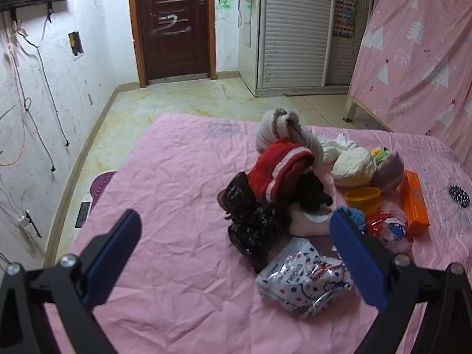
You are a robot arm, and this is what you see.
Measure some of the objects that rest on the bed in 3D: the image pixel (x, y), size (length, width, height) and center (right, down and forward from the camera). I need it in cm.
1. black plastic bag: [255, 228]; [5.6, 5.3, 4.8]; [1.1, 4.2, 19.5] cm

